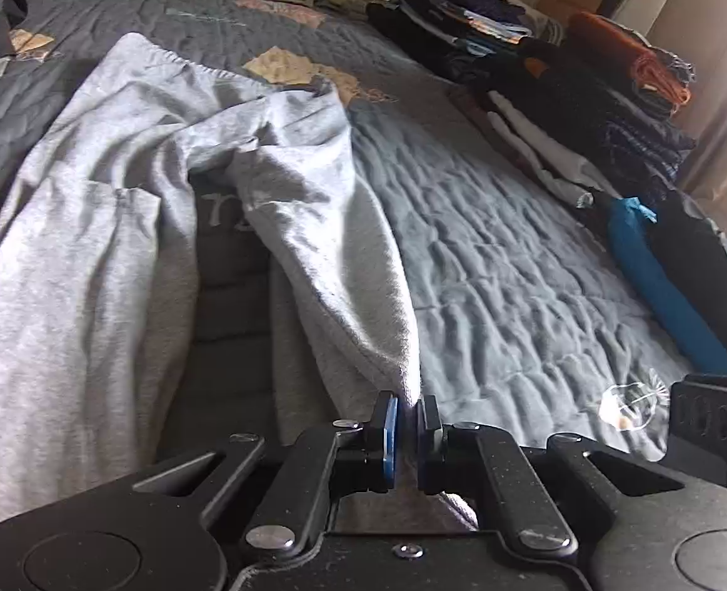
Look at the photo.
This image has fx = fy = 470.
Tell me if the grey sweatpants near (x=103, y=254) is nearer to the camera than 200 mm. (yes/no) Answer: no
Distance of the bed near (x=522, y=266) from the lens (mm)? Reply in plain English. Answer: The bed near (x=522, y=266) sits 494 mm from the camera.
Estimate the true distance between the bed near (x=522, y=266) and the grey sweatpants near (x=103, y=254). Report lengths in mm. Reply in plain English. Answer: The actual distance between the bed near (x=522, y=266) and the grey sweatpants near (x=103, y=254) is close to 411 mm.
